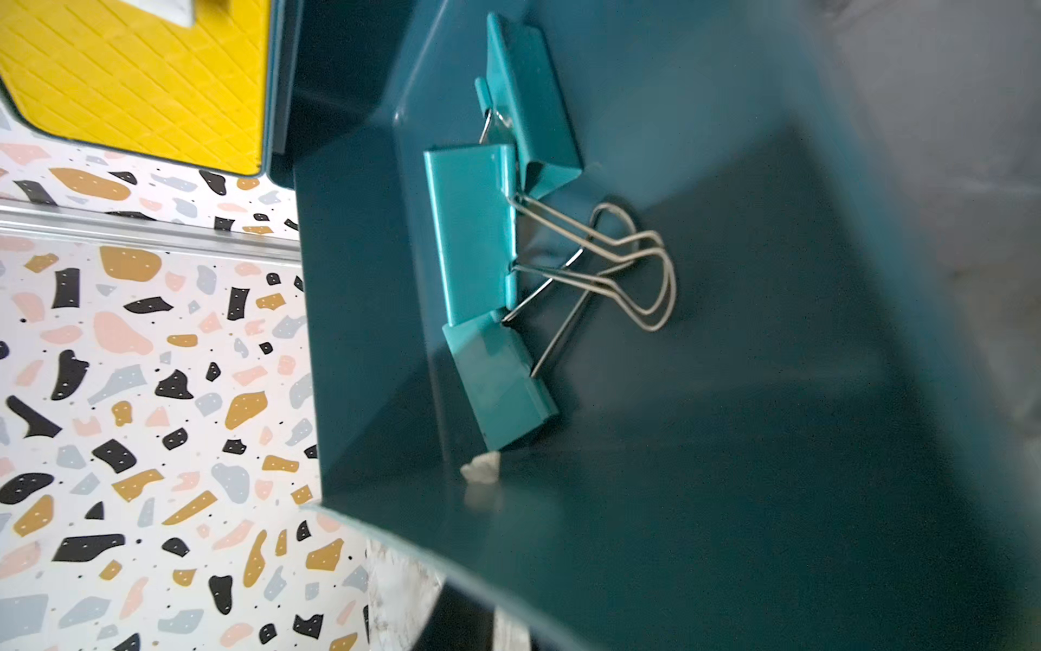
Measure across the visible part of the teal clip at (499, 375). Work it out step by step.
Real size ~ 2.7 cm
Edge pixels: (465, 390), (531, 363)
Apparent size = sqrt((531 - 465)**2 + (390 - 363)**2) = 71 px
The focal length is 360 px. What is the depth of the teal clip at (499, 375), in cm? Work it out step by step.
Depth = focal length * real size / apparent size = 360 * 2.7 / 71 = 13.7 cm
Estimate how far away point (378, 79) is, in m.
0.183
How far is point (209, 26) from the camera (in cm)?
12.4
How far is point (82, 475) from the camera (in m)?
0.464
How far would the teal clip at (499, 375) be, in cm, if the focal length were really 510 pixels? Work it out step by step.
Depth = focal length * real size / apparent size = 510 * 2.7 / 71 = 19.4 cm
